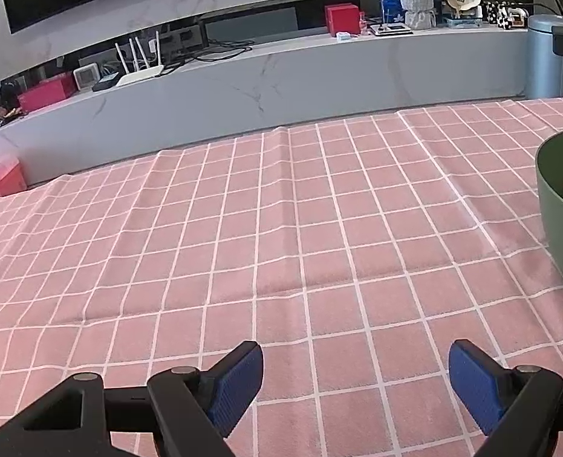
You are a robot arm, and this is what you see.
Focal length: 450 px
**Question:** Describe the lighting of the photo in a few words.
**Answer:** Bright, even indoor lighting

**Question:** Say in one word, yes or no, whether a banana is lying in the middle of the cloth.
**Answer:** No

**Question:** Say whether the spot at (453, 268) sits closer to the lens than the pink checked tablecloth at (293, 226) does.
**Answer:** Yes

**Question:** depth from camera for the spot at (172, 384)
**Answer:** 9.2 centimeters

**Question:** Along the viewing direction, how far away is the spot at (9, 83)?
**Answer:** 186.8 centimeters

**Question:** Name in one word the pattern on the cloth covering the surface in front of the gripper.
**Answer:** Checked

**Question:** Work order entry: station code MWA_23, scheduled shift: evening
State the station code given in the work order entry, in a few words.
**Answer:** MWA_23

